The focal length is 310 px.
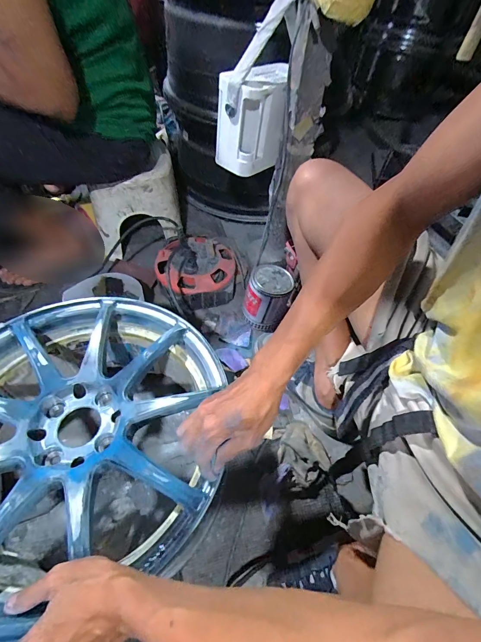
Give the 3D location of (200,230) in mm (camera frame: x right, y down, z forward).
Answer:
(-128, -292, 1014)

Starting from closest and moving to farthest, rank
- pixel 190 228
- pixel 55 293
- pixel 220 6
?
1. pixel 220 6
2. pixel 55 293
3. pixel 190 228

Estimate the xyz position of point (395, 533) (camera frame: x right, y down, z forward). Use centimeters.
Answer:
(14.9, 20.3, 30.0)

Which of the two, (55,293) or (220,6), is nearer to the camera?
(220,6)

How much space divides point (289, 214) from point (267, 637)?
0.536m

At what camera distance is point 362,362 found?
468mm

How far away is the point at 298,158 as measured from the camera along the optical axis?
656 millimetres

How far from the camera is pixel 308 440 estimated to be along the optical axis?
0.607 metres

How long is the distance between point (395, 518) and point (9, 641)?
384mm

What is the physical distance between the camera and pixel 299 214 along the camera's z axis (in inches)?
19.86

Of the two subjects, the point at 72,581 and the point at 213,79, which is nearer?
the point at 72,581

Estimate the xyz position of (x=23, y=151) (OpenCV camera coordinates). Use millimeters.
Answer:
(-396, -309, 571)

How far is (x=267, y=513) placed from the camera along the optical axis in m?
0.532

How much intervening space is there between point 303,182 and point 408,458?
16.12 inches

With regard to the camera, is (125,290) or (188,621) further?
(125,290)

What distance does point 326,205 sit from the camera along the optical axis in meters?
0.476

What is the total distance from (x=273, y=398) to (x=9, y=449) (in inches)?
13.69

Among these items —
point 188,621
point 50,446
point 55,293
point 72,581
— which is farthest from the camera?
point 55,293

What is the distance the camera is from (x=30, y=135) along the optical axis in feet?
1.769

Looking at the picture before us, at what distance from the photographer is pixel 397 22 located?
1.244 meters

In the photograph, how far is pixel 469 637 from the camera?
138mm

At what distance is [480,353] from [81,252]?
0.827 meters

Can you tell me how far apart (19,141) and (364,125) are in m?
1.453
